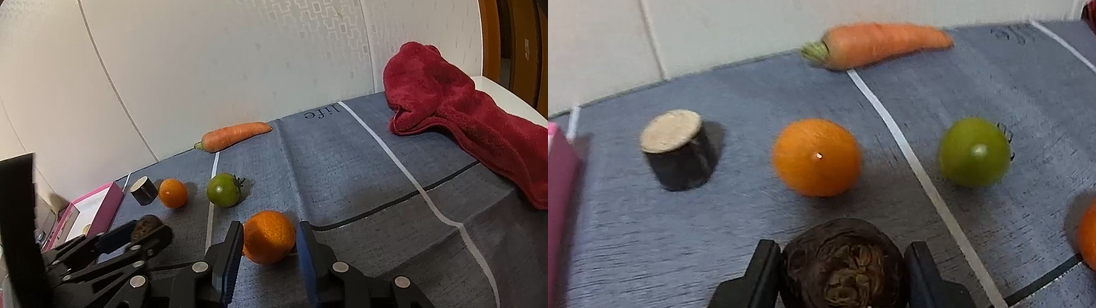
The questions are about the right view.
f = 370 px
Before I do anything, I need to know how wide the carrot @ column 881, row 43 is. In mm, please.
27 mm
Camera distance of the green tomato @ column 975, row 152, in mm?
152 mm
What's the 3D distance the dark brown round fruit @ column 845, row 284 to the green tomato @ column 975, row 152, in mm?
85 mm
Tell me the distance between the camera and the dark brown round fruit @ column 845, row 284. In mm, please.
100 mm
